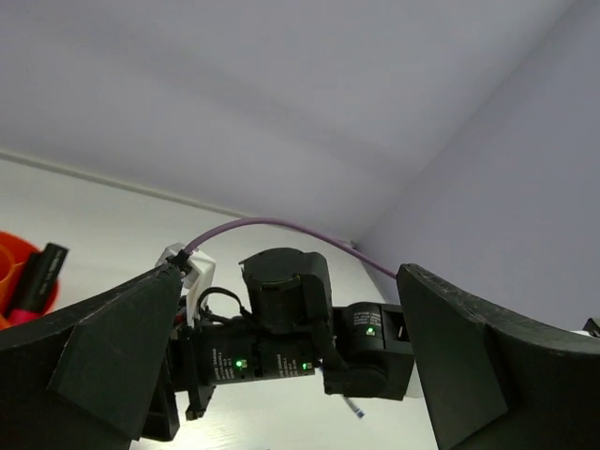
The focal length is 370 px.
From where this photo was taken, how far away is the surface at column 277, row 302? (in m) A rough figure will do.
Around 0.29 m.

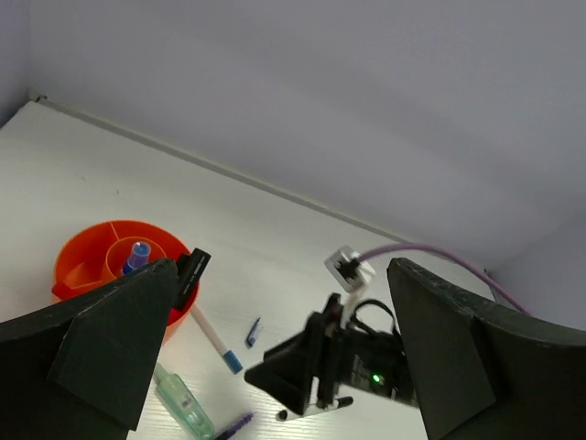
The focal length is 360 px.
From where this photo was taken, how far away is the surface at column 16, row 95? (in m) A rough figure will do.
Around 0.59 m.

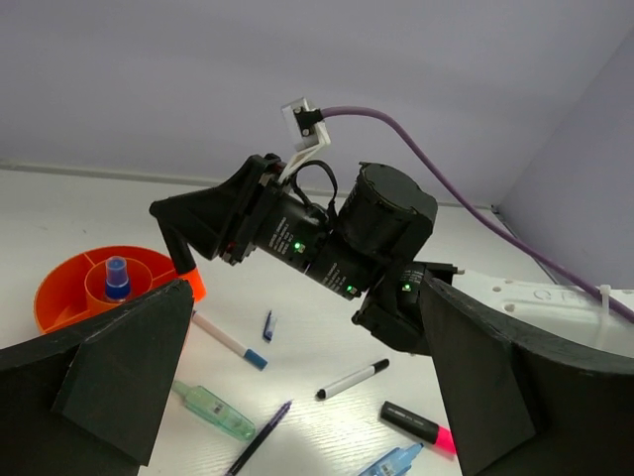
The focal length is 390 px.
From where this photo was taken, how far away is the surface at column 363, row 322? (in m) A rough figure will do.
Around 0.33 m.

